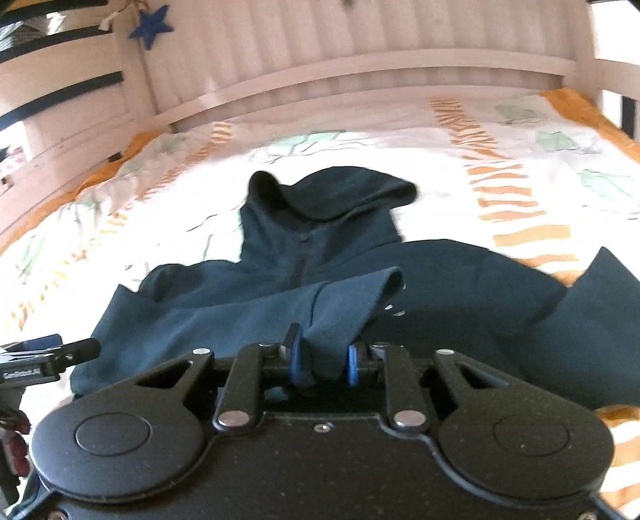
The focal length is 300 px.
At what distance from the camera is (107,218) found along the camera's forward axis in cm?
66.7

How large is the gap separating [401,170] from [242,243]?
29.3 cm

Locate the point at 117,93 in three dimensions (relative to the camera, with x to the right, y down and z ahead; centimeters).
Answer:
(-96.3, -77.9, 96.8)

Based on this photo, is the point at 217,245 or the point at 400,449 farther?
the point at 217,245

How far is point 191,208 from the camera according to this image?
0.57 m

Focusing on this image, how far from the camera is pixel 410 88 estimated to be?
35.47 inches

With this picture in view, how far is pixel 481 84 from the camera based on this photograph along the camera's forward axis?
83.0cm

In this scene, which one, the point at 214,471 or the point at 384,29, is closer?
the point at 214,471

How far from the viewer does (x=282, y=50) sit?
94.6 centimetres

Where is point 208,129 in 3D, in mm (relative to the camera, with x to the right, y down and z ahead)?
(-484, -549, 1091)

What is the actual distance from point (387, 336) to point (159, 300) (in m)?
0.27

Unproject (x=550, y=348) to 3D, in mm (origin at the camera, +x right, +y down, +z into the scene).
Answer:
(141, 54, 141)

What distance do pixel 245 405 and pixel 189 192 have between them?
0.69m

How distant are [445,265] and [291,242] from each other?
0.17 m

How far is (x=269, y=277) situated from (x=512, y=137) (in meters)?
0.62

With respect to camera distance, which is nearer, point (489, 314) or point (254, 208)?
point (489, 314)

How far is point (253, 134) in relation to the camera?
1016 millimetres

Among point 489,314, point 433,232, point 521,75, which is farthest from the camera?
point 521,75

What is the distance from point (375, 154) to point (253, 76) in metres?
0.84

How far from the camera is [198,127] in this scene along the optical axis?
1.12 m

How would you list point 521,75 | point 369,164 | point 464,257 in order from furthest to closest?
point 521,75, point 369,164, point 464,257

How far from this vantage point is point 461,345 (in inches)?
7.48

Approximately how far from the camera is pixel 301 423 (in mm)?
57
